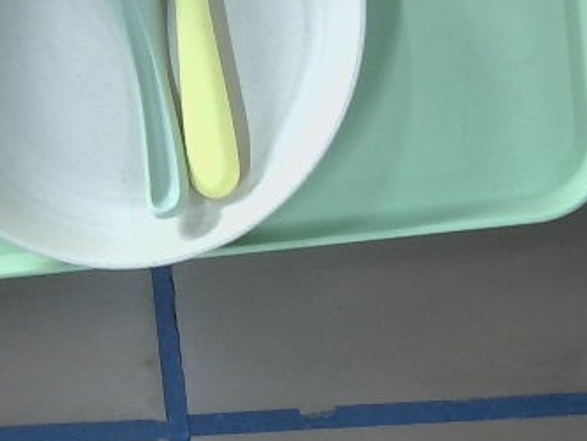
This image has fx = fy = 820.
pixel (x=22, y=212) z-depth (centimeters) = 34.5
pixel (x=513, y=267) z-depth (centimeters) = 33.5
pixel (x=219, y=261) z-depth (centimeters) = 35.5
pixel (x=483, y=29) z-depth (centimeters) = 33.1
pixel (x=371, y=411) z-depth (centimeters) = 34.8
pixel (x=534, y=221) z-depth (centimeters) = 31.6
